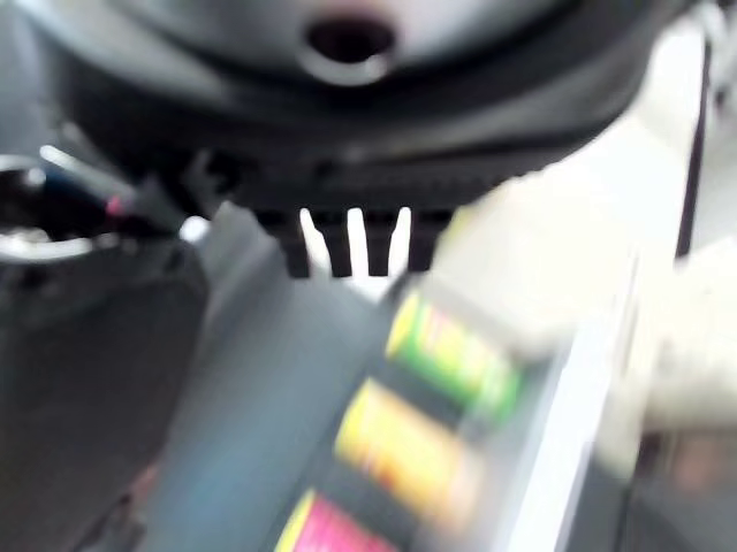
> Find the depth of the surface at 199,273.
8.0 cm
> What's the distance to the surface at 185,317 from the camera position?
7.8 cm
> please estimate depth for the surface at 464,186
6.4 cm
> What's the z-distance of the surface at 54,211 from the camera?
6.2 cm
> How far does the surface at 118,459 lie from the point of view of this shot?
7.5 cm
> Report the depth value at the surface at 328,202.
7.2 cm
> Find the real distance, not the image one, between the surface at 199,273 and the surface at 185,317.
1.1 cm
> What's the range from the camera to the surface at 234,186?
6.4 cm
